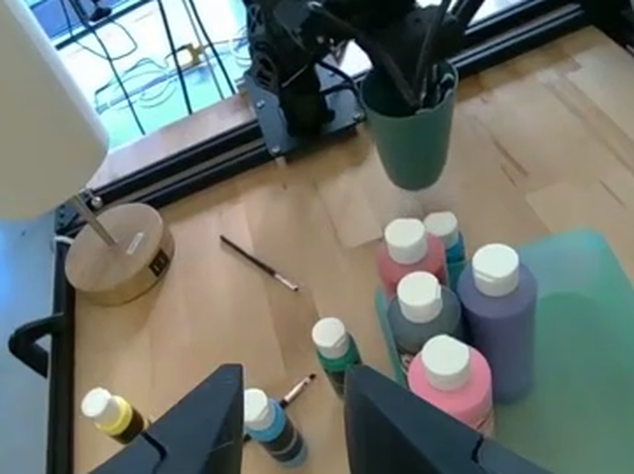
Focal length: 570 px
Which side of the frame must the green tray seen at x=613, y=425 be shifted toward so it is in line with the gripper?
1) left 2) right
1
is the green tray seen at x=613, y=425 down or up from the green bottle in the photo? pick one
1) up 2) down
2
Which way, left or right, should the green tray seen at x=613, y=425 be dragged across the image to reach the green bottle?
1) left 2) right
1
